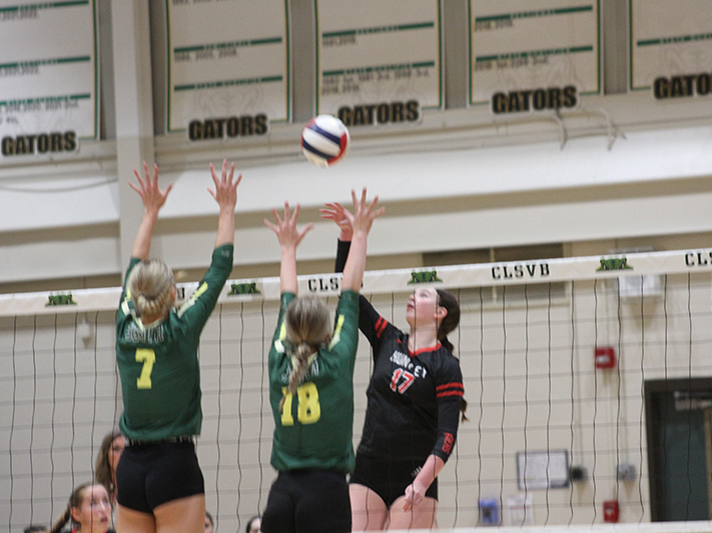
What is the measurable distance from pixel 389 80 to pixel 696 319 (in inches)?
171

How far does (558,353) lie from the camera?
1719 centimetres

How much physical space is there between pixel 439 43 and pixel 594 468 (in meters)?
4.98

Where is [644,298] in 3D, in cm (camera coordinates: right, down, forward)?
(299, 33, 1704)

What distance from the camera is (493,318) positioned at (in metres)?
17.5

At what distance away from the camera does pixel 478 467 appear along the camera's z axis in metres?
17.3

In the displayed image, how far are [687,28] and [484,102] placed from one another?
2.32 meters

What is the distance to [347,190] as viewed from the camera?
17.9m

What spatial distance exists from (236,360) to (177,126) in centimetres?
292

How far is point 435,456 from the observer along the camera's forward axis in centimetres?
891

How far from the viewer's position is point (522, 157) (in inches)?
689

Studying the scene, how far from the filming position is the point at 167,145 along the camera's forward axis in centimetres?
1912

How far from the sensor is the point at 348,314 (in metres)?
7.95

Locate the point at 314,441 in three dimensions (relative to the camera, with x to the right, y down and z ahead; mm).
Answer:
(-187, 800, 7492)

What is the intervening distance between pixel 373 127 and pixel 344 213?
9324mm

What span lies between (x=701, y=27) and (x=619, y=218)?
85.1 inches

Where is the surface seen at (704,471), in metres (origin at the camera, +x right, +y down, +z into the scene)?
(3.57, 2.10, 16.82)

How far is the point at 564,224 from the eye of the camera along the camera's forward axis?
17239 millimetres
